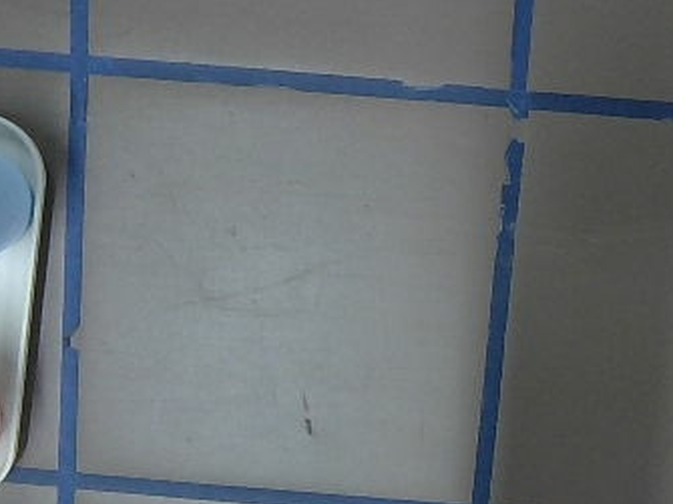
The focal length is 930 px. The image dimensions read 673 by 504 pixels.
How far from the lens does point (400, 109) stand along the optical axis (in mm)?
503

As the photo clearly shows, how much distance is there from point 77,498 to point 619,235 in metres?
0.348

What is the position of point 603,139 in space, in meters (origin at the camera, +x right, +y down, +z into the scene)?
(0.145, -0.061, 0.494)

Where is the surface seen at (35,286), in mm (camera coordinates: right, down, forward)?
(-169, 19, 540)

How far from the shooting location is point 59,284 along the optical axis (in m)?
0.539

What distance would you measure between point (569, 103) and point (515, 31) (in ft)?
0.159

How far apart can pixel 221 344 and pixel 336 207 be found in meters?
0.102

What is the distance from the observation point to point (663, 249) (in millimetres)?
499

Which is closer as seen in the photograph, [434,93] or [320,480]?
[434,93]

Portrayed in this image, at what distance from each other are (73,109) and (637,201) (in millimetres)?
313

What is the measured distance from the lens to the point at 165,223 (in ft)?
1.729

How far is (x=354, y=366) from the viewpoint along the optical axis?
0.528 meters

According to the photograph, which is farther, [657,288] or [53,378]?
[53,378]

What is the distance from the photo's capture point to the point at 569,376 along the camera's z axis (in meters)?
0.516

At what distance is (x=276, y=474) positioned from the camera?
54.3cm

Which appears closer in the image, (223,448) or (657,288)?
(657,288)

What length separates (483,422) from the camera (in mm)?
525

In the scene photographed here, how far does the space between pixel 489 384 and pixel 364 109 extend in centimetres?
16.9

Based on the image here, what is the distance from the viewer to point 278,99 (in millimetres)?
509

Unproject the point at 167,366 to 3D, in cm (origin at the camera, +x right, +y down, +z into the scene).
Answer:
(-9.6, 6.5, 54.0)

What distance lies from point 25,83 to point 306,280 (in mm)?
187
